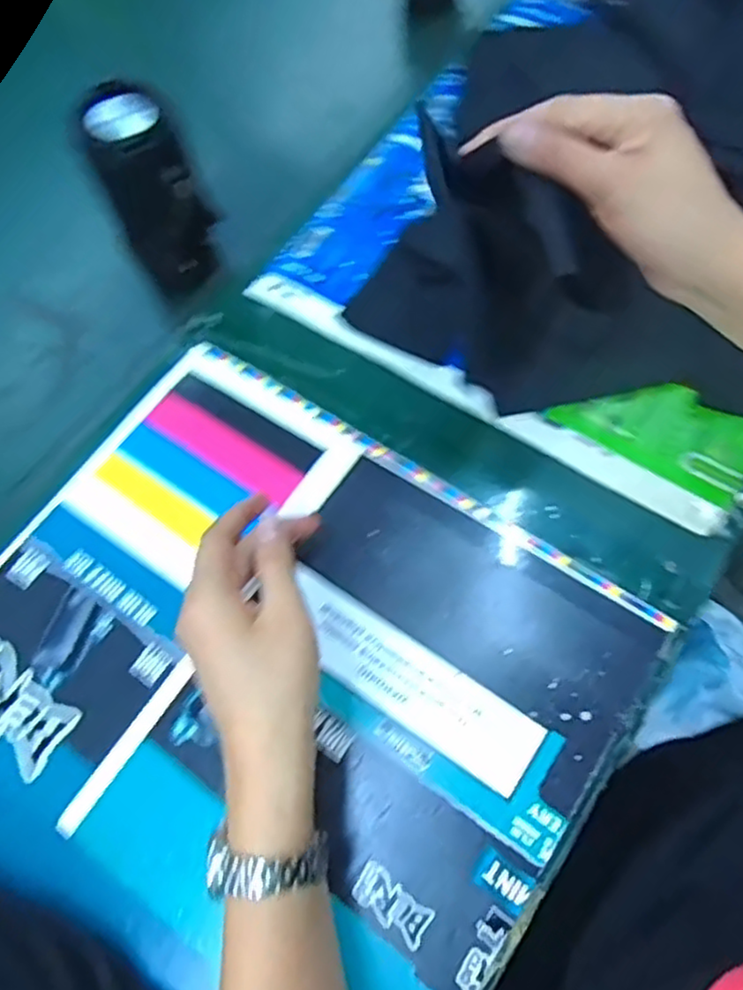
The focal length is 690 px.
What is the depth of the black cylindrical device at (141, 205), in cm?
48.4
